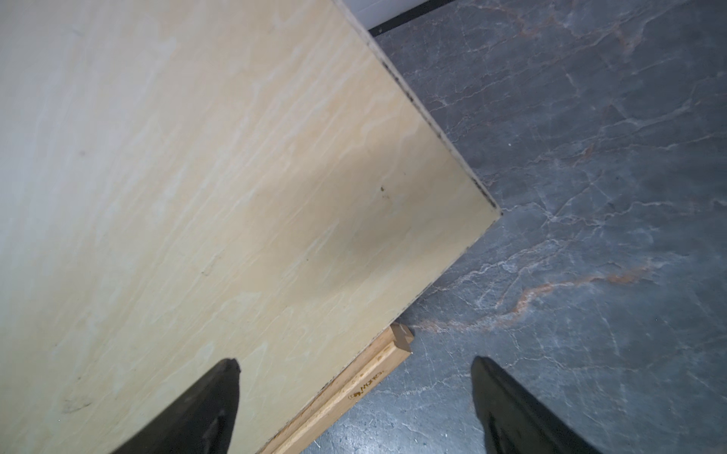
Which is closer to the camera if you compare the spot at pixel (642, 179) and the spot at pixel (303, 113)? The spot at pixel (303, 113).
Work out how far the spot at pixel (253, 118) is from the camera's viewpoint. 10.4 cm.
Need depth of the spot at pixel (597, 351) from the camera. 17.2 cm.
Depth of the spot at pixel (111, 118) from the viewer? 9.2 cm.
